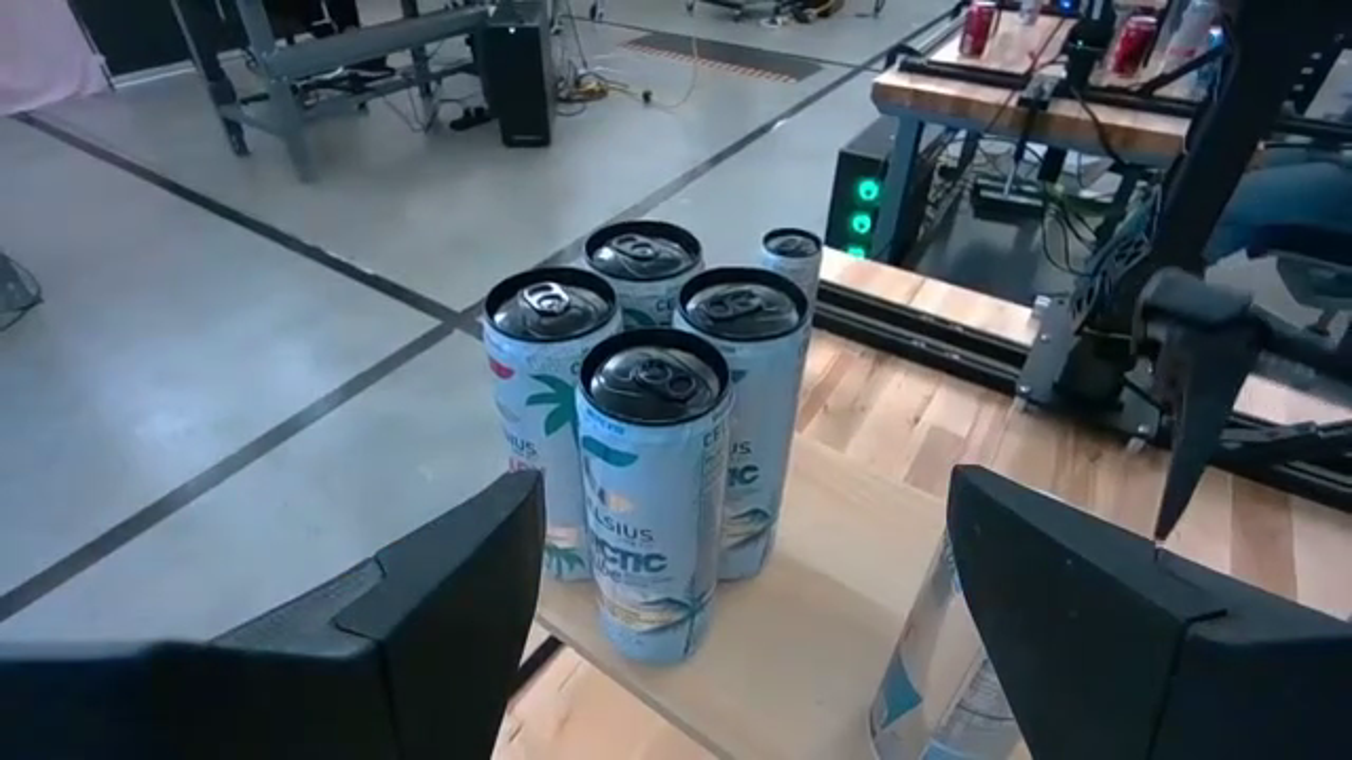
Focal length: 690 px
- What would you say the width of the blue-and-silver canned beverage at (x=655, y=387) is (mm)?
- about 51 millimeters
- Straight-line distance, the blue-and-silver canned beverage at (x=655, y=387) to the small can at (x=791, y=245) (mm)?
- about 426 millimeters
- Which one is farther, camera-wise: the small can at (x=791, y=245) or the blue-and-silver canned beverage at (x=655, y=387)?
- the small can
